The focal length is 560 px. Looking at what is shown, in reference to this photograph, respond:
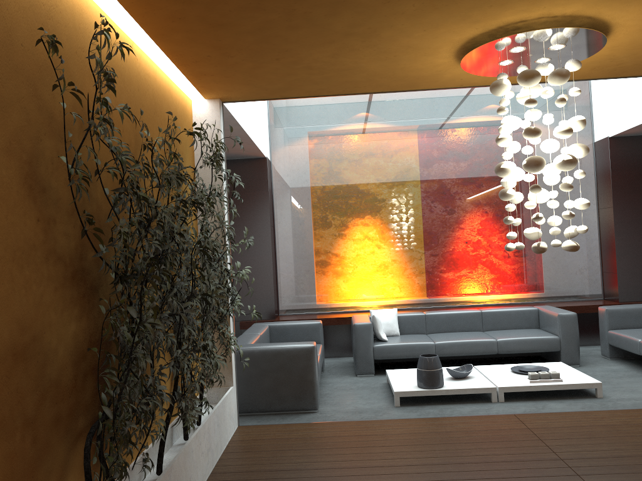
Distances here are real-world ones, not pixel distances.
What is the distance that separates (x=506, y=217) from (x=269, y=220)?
4708 millimetres

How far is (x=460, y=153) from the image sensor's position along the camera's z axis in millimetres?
8601

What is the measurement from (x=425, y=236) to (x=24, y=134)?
6925mm

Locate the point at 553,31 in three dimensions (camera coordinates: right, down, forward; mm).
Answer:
(1525, -1373, 3641)

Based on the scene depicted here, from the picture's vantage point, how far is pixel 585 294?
8.49 meters

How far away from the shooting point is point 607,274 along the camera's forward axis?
8.32 metres

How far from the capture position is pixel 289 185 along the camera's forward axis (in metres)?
8.68

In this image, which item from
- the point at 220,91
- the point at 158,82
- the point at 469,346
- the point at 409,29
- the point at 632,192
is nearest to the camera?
the point at 409,29

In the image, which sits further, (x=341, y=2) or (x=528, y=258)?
(x=528, y=258)

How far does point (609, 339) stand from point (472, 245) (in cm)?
236

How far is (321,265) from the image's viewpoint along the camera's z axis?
8639 mm

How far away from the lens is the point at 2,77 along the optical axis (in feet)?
7.08

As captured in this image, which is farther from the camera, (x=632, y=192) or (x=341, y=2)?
(x=632, y=192)

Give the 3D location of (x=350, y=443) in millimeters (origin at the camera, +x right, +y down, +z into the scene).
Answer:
(235, 1634, 4479)

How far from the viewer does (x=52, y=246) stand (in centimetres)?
246

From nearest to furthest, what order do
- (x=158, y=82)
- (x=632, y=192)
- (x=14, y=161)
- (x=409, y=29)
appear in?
(x=14, y=161), (x=409, y=29), (x=158, y=82), (x=632, y=192)

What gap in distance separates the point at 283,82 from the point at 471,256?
16.2 feet

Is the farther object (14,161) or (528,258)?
(528,258)

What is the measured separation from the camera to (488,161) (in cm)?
858

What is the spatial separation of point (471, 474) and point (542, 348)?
3.45 meters

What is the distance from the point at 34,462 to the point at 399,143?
724 centimetres

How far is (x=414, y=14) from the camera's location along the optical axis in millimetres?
3428

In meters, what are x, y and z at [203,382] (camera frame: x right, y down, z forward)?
(-0.59, 0.72, 2.81)
